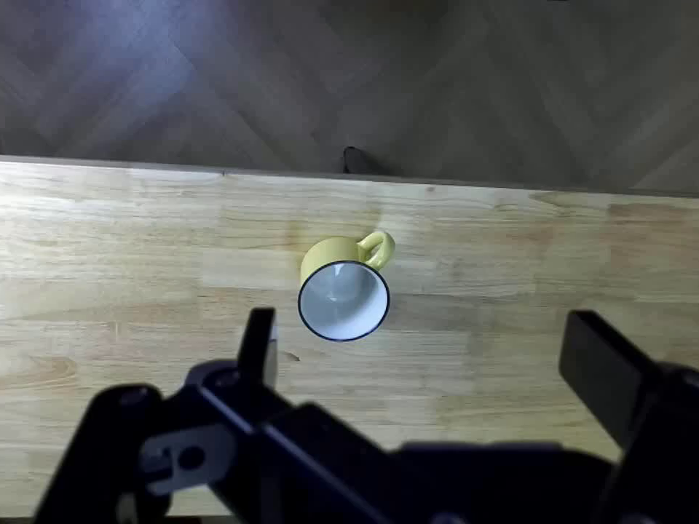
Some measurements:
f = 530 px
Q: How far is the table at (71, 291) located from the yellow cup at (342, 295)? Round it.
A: 32 centimetres
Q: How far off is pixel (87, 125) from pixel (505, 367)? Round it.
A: 108 centimetres
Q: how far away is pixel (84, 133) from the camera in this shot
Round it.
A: 125 centimetres
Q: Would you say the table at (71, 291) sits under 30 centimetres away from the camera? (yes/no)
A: No
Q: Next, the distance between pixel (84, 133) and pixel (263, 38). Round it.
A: 48 centimetres
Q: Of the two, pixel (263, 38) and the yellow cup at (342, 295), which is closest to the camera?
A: The yellow cup at (342, 295)
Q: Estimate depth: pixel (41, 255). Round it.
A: 58 centimetres
